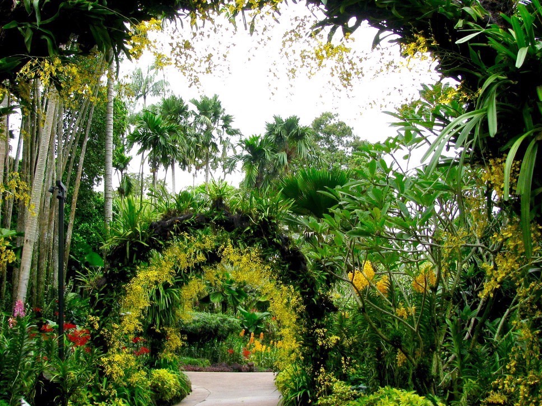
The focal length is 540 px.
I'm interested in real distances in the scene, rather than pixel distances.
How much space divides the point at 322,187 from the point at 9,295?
5.60 metres

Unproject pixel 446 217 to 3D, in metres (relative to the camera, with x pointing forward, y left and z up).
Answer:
(4.60, -1.44, -0.12)

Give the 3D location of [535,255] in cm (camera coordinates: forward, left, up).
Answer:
(320, -150, -30)

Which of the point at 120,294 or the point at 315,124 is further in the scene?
the point at 315,124

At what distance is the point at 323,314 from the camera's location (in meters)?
7.00

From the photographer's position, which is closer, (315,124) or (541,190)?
(541,190)

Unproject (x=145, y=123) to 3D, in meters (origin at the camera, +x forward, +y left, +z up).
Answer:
(20.71, 4.85, 3.06)

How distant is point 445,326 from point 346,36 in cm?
303

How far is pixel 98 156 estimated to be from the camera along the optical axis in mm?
18302

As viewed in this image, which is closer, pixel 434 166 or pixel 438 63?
pixel 434 166

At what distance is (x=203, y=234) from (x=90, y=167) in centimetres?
1238

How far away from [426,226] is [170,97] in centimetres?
2224

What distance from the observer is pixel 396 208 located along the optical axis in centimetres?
479

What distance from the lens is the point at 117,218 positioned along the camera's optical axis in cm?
713

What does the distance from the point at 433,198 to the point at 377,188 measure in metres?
0.45

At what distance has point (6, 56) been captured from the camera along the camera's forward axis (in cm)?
299

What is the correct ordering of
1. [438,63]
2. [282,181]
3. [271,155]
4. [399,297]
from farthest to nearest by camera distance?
[271,155]
[282,181]
[399,297]
[438,63]

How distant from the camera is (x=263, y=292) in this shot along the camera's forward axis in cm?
717

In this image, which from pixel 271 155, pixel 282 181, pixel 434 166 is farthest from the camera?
pixel 271 155

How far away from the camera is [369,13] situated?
328 centimetres

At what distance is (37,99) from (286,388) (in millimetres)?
5514

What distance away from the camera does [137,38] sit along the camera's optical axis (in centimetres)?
324

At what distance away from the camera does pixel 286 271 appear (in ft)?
22.8
